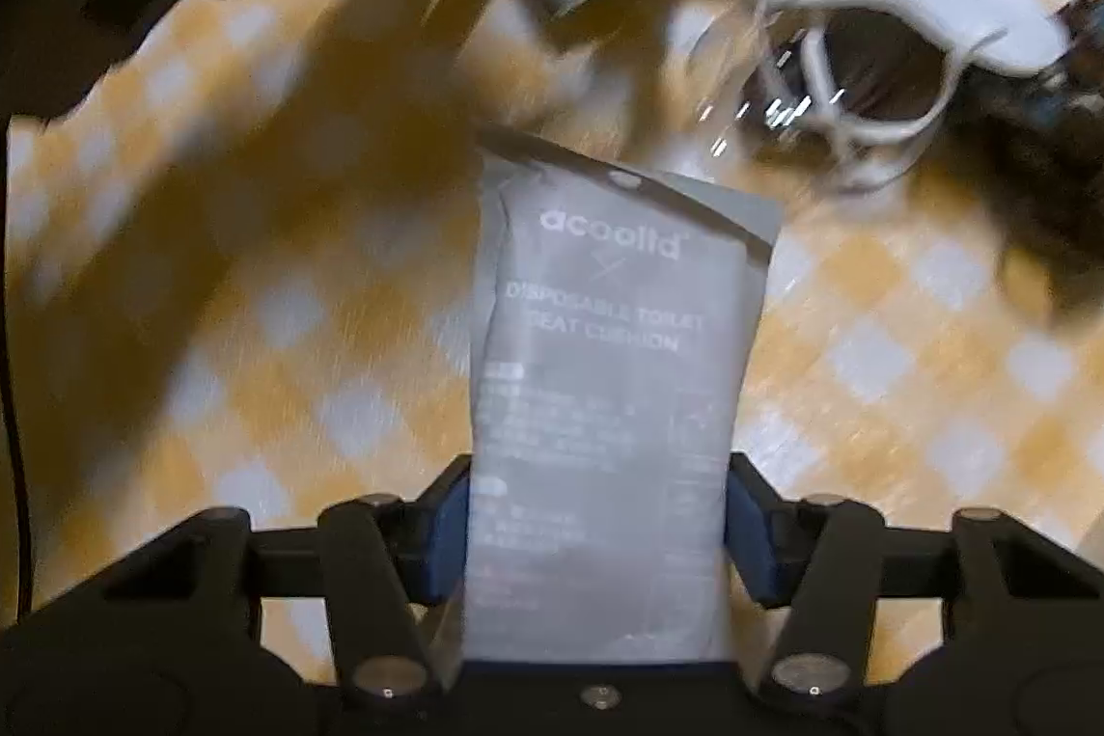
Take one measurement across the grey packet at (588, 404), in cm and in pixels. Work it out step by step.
Actual size ≈ 4.4 cm
Edges: (471, 395), (733, 417)
Size in the image = √((733 − 471)² + (417 − 395)²) = 263 px
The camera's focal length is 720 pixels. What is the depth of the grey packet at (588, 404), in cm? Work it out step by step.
Depth = focal length × actual size ÷ size in the image = 720 × 4.4 ÷ 263 = 12.0 cm
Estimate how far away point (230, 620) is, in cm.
6.1
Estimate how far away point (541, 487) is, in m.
0.112
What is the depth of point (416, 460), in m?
0.184
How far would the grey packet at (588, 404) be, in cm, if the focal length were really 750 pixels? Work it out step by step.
Depth = focal length × actual size ÷ size in the image = 750 × 4.4 ÷ 263 = 12.5 cm
